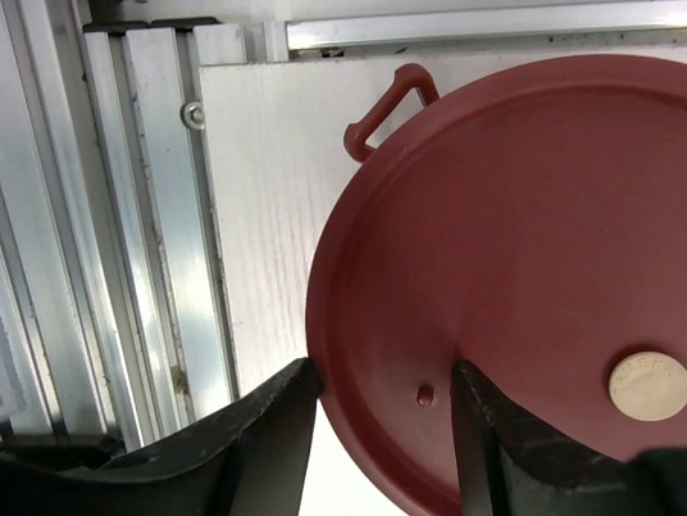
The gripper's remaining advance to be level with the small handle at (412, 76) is 3 inches.
